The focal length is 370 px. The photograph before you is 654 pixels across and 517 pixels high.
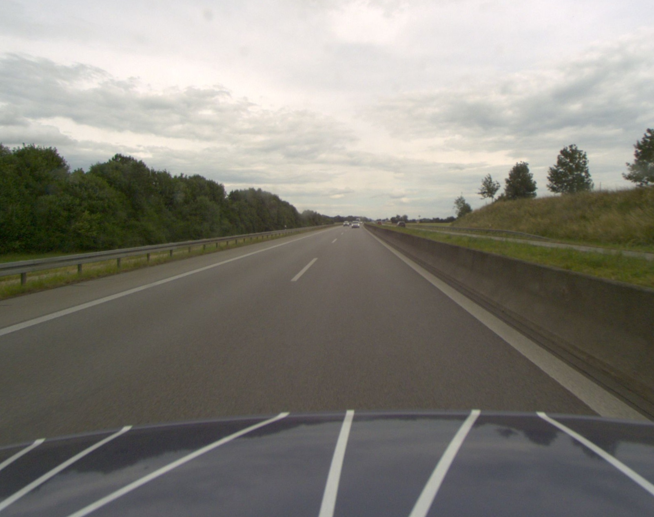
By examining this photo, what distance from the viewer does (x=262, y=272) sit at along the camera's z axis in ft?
42.0

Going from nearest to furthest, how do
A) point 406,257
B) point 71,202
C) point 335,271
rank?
point 335,271 < point 406,257 < point 71,202

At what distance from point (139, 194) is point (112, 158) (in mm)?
16054

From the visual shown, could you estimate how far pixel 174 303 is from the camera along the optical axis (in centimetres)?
839

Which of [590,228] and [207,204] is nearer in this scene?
[590,228]

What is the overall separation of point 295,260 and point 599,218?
29496 mm

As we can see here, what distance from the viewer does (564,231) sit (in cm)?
3306

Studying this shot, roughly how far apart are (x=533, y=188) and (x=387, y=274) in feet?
206

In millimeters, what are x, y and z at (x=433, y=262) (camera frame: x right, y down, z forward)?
(3399, 94, 11616)

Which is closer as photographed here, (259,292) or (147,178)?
(259,292)

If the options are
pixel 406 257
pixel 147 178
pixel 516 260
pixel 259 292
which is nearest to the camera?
pixel 516 260

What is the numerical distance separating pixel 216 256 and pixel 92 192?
144ft

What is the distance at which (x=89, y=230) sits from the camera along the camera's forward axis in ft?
169

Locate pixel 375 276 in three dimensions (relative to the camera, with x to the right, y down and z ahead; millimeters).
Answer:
(1446, 503, 10767)

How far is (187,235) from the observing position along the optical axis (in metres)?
70.4

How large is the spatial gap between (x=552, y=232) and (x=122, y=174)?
6779 centimetres

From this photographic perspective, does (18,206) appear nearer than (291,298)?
No

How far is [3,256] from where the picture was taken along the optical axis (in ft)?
148

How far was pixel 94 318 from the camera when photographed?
7324 millimetres

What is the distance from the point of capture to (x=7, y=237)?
152ft

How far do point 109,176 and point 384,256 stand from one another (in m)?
66.2

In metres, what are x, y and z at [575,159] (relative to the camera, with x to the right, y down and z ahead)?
(34.34, -13.58, 47.94)

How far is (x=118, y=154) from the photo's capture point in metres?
78.9
